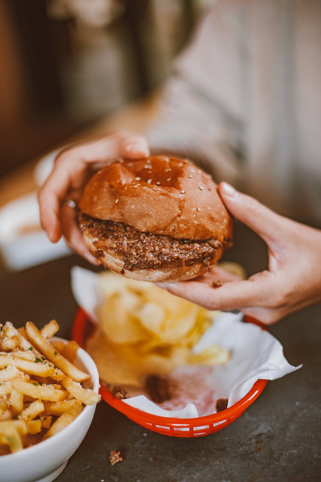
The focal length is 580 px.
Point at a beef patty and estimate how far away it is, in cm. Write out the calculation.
Pixel: (146, 245)
Endpoints: (81, 229), (211, 258)
Size in the image = √((211 - 81)² + (258 - 229)²) = 133 px
True size ≈ 10.1 cm
Depth = focal length · true size / size in the image = 580 · 10.1 / 133 = 44.0 cm
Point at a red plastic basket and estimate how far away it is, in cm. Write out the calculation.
Pixel: (170, 423)
Endpoints: (72, 336), (230, 423)
Size in the image = √((230 - 72)² + (423 - 336)²) = 180 px
True size ≈ 12.9 cm
Depth = focal length · true size / size in the image = 580 · 12.9 / 180 = 41.6 cm
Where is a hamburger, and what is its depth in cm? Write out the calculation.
Pixel: (154, 219)
Endpoints: (79, 205), (231, 233)
Size in the image = √((231 - 79)² + (233 - 205)²) = 155 px
True size ≈ 11.7 cm
Depth = focal length · true size / size in the image = 580 · 11.7 / 155 = 43.8 cm
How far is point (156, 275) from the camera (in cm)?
43.9
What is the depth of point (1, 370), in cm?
37.7
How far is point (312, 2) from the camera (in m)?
0.594
